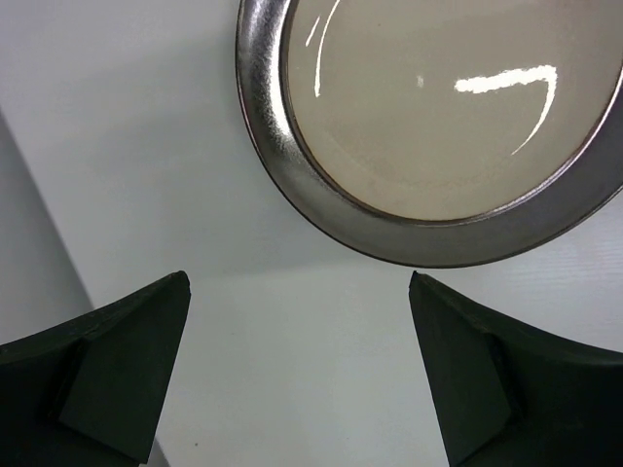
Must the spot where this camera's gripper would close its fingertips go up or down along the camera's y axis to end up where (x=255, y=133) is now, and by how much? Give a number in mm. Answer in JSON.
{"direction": "up", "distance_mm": 78}

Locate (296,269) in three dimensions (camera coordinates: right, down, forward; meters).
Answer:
(-0.014, 0.027, 0.283)

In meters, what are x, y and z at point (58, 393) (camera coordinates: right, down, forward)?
(-0.051, 0.032, 0.074)

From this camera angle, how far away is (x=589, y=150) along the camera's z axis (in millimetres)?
202

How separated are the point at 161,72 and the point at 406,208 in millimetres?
184

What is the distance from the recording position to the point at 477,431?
0.293ft

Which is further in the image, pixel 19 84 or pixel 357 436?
pixel 357 436

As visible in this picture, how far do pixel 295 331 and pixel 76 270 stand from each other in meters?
0.199

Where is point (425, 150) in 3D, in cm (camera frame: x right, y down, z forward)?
(6.8, -5.2, 23.5)

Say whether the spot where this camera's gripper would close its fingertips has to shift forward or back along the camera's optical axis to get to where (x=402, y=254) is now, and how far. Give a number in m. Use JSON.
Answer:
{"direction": "forward", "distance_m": 0.086}

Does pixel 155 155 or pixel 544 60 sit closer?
pixel 544 60

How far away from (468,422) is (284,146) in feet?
0.585

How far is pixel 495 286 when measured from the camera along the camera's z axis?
0.848 feet

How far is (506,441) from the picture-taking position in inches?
2.99

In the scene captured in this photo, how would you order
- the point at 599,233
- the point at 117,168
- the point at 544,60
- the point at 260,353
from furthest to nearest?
the point at 260,353 → the point at 117,168 → the point at 599,233 → the point at 544,60

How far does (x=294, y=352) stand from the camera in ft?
1.027

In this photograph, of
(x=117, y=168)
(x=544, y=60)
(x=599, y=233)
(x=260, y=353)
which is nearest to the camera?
(x=544, y=60)

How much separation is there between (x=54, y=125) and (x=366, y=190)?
0.763ft

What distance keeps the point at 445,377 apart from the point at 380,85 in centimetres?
17.4

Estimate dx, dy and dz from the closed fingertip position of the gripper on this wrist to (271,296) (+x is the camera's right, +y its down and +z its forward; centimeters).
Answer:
(-2.7, 3.0, 14.7)

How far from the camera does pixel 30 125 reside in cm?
28.2

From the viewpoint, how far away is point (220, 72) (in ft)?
0.791

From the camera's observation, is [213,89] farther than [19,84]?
No

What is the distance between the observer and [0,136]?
29.7 cm

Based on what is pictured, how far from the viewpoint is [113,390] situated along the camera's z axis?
0.094m

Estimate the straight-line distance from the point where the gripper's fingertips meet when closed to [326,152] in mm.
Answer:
122

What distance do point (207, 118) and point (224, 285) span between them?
0.127 metres
